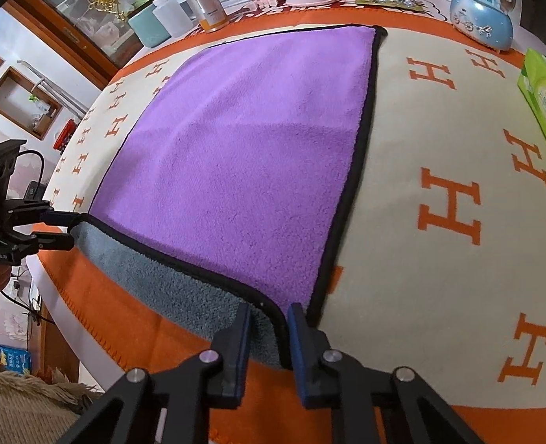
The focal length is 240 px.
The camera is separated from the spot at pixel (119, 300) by 17.8 cm.
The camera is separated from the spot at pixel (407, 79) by 16.8 cm.
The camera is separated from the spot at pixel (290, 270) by 13.7 cm.
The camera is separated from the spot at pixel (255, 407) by 11.5 cm.
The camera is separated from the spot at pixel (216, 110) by 21.5 cm.
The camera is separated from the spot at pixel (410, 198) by 13.3 cm.
